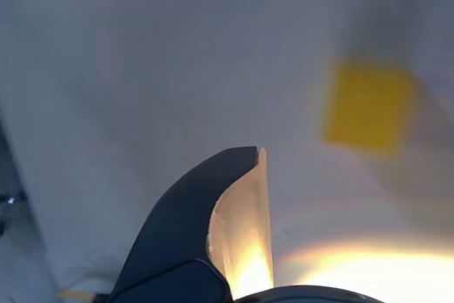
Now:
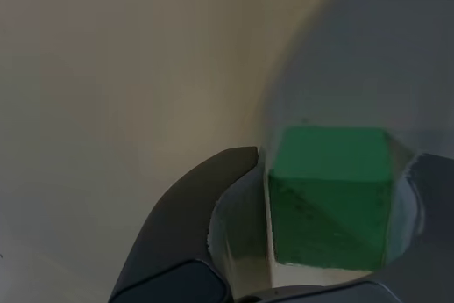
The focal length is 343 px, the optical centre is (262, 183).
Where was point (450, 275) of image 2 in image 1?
on the gripper
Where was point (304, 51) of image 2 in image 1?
out of view
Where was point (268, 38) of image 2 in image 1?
out of view
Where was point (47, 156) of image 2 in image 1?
[430, 154]
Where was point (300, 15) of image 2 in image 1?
out of view
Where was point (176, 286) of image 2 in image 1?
on the gripper
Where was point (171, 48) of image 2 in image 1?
out of view
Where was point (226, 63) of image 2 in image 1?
out of view
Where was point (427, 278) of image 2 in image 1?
on the gripper
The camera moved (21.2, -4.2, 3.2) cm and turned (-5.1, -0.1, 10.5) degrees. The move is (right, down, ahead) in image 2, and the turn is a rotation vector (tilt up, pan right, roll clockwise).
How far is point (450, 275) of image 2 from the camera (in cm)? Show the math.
In image 1: it moves with the camera, so can't triangulate
Depth by eye ~ 6.1 cm
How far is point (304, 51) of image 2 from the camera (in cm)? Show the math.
In image 1: out of view, so can't triangulate
Depth by eye ~ 12.6 cm
